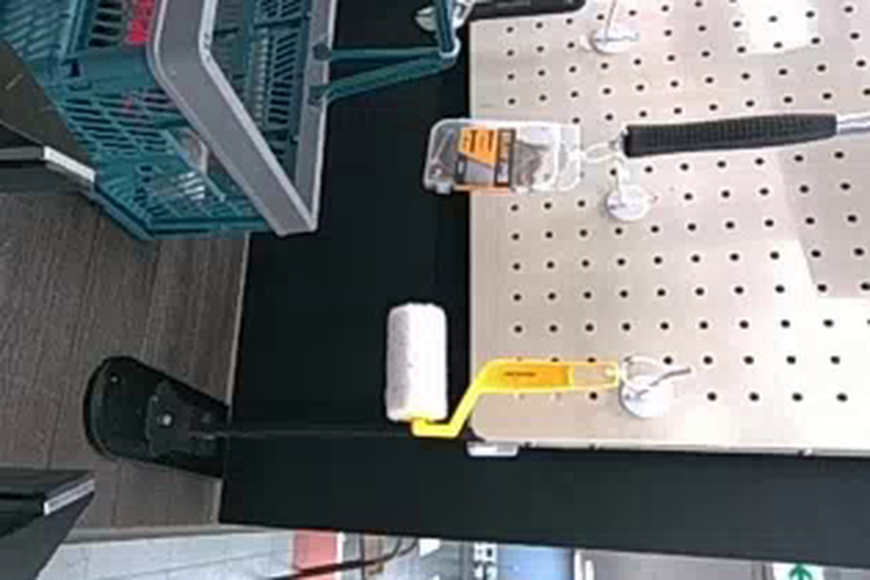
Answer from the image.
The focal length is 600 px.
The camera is 12 inches above the shelf.
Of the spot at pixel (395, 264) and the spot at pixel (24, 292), the spot at pixel (395, 264) is higher.
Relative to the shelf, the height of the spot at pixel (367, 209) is 6 inches.
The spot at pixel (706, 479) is 18 inches above the shelf.
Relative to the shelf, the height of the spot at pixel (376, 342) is 6 inches.
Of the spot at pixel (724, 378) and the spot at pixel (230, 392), the spot at pixel (230, 392) is lower.
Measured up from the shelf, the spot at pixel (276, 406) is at 2 inches.
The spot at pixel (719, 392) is 18 inches above the shelf.
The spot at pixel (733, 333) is 18 inches above the shelf.
